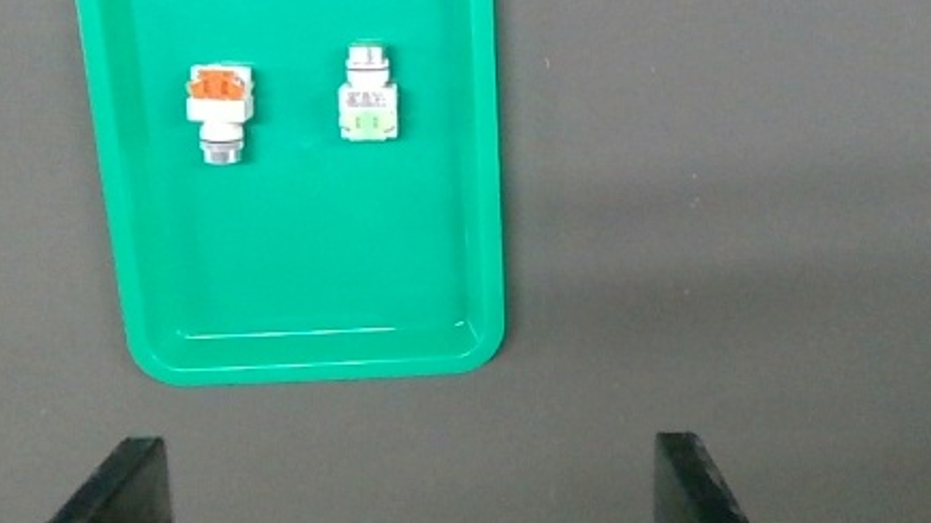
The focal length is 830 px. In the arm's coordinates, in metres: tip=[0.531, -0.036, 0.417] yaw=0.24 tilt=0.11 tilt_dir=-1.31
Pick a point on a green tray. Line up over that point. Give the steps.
Green tray: at (320, 258)
Spot straight below the gripper: (451, 148)
Error right in the picture ~ -0.095 m
Error up in the picture ~ -0.079 m
Picture right, in the arm's axes = (cos(yaw), sin(yaw)) = (cos(0.24), sin(0.24)) = (0.971, 0.238)
Picture up, in the arm's axes = (-sin(yaw), cos(yaw)) = (-0.238, 0.971)
Move = error right * picture right + error up * picture up = -0.095 * (0.971, 0.238) + (-0.079) * (-0.238, 0.971) = (-0.073, -0.099) m
Target = tip + move = (0.531, -0.036) + (-0.073, -0.099) = (0.458, -0.135) m
Distance to move = sqrt((-0.073)**2 + (-0.099)**2) = 0.123 m
Lined up before moving (within 0.02 m)? 0.123 >= 0.02, so no
